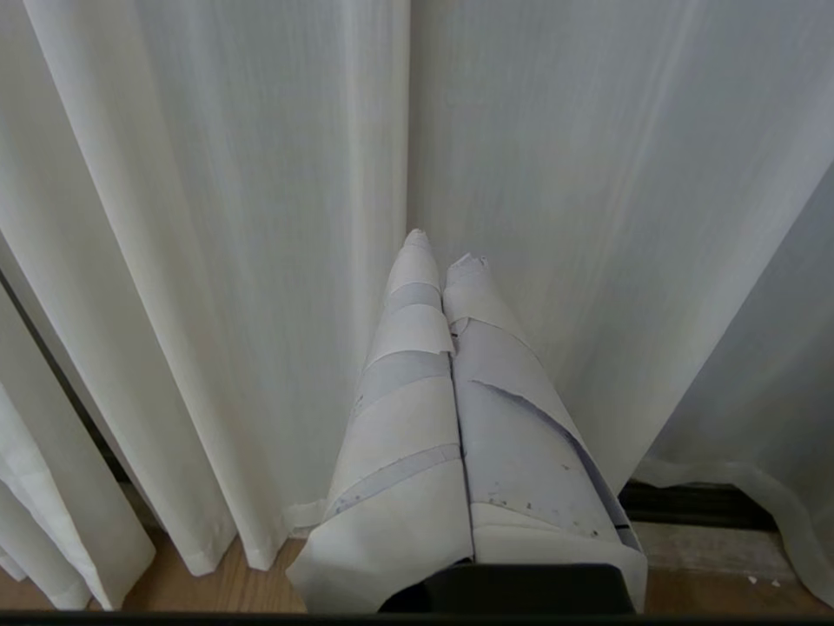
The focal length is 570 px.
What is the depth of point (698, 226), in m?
0.539
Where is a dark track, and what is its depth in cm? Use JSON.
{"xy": [695, 505], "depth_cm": 99.3}
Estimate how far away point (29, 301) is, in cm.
60.4
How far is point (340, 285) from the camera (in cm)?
64.7
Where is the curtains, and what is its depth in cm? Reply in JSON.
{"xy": [227, 262], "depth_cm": 62.9}
